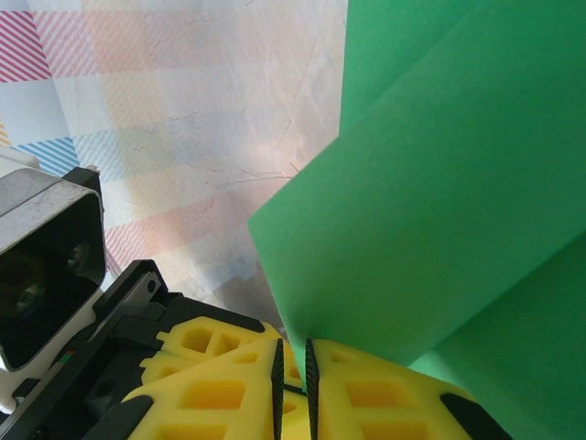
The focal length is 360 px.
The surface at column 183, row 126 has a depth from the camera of 17.6 cm.
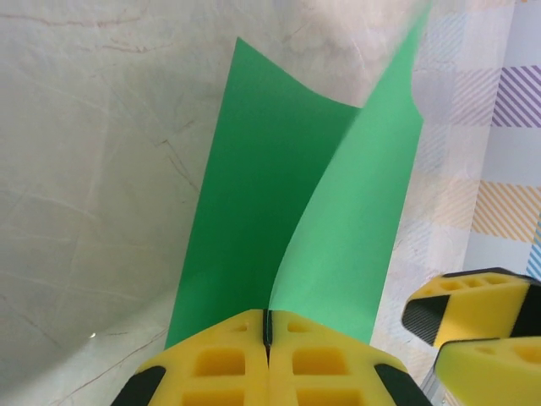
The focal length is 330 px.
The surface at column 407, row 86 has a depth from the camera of 21.6 cm.
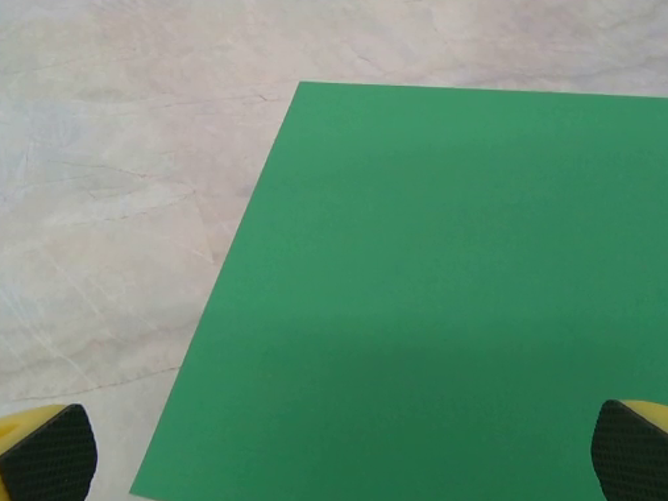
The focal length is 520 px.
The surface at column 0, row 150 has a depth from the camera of 25.5 cm.
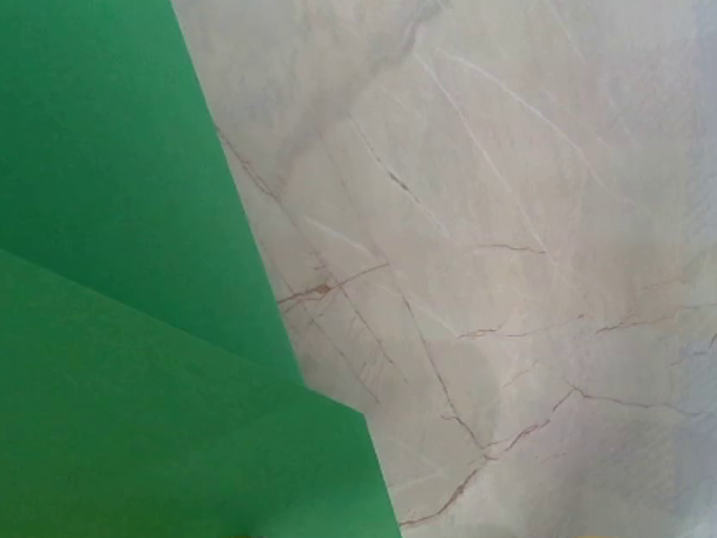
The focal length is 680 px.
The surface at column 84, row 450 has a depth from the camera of 7.5 cm.
